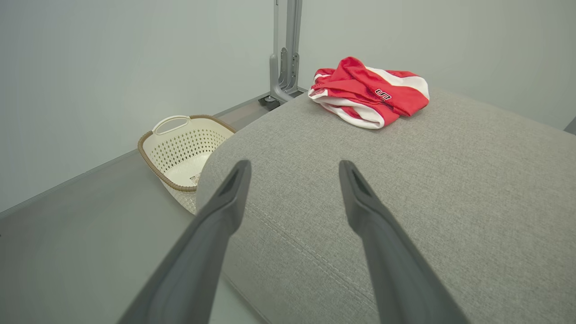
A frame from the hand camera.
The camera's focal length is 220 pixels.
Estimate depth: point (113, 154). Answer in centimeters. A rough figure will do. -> Approx. 58 centimeters.
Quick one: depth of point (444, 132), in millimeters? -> Approx. 301 millimeters.
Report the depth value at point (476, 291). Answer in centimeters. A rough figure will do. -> Approx. 16 centimeters.
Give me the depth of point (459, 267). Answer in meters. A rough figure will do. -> Approx. 0.17 meters.
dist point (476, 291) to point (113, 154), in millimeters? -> Approx. 741 millimeters.
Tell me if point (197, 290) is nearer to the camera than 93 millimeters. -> Yes.
